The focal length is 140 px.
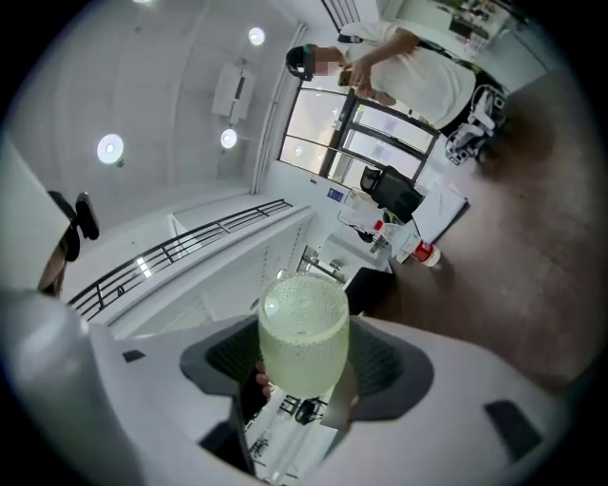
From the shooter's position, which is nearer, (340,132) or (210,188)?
(340,132)

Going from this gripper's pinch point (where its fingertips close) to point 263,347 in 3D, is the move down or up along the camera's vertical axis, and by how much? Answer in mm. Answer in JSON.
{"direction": "down", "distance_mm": 28}

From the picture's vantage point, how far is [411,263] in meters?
0.480

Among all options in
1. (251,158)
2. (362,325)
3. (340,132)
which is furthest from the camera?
(251,158)

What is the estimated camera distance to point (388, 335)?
68mm

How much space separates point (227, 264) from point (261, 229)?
3.497 ft

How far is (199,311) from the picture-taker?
2.197 meters

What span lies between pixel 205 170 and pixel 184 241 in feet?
8.668

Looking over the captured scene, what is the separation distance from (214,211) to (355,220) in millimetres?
3804

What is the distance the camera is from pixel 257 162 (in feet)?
13.738

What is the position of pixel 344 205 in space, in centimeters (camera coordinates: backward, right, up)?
(-367.5, 103.7, 107.5)

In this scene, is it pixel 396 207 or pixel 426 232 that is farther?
pixel 396 207

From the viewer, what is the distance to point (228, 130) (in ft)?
9.399

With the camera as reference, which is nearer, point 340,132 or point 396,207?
point 396,207

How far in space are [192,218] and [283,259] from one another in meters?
3.021

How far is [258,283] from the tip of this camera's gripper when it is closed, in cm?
424.2

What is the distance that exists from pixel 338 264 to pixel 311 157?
3.454 m

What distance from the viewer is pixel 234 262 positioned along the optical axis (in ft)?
6.997

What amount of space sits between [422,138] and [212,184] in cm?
627.5

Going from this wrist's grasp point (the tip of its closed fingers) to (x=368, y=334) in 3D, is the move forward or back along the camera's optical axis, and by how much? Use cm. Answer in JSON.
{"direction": "back", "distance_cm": 3.0}

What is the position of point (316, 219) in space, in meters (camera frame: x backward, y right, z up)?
(-4.508, 0.359, 0.828)

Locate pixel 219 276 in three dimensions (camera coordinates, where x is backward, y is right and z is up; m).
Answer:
(-1.956, -1.298, -0.472)

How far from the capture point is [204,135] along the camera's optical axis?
2904 millimetres

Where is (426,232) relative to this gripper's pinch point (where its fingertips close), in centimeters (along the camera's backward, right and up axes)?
(-34.5, 46.7, 10.5)

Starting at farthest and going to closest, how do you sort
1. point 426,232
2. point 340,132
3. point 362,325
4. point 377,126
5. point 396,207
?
point 340,132 > point 377,126 > point 396,207 > point 426,232 > point 362,325

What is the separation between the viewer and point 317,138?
12.168ft

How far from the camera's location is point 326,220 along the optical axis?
14.356 ft
